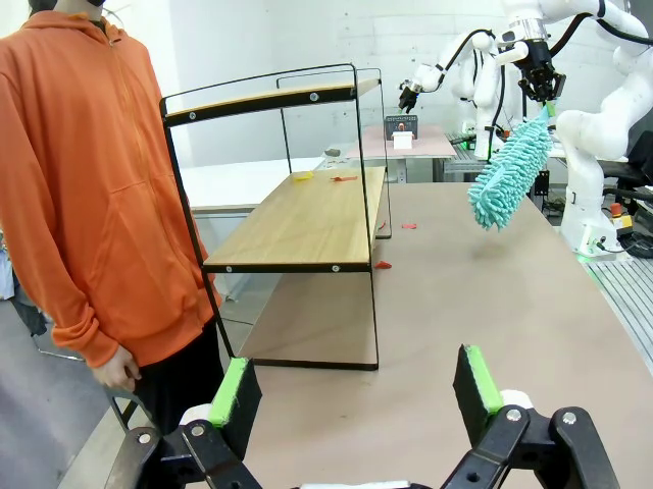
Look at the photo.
### I'm trying to figure out how much farther back the spot at pixel (282,68) is than the spot at pixel (77,340). Any idea (inches)? Round it.
~113 inches

### How far away does the spot at pixel (69,232) sit from the point where this was shot (inches)? Round it.
~19 inches

### If I'm looking through this camera, how far away is the spot at pixel (244,194) (inches)? Round it.
~49 inches

### What's the distance to the spot at pixel (279,333) from the camera position (inches)? Round it.
~22 inches

